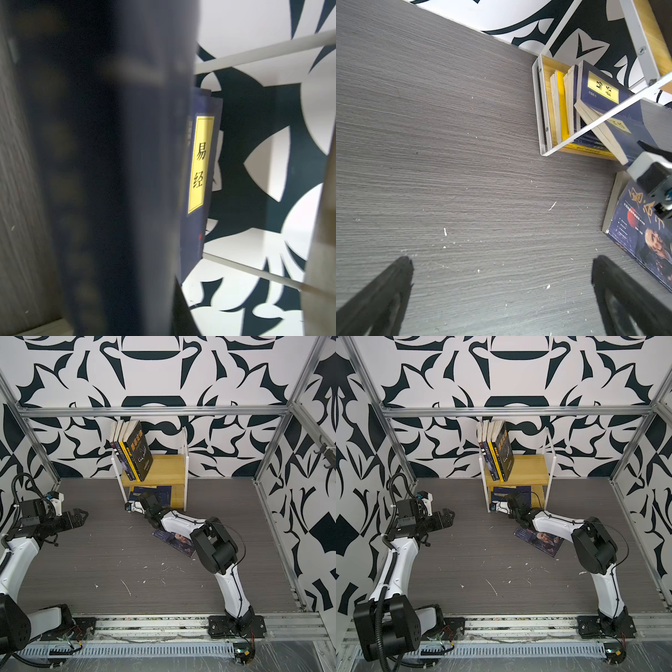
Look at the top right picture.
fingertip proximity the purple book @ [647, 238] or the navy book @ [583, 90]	The navy book
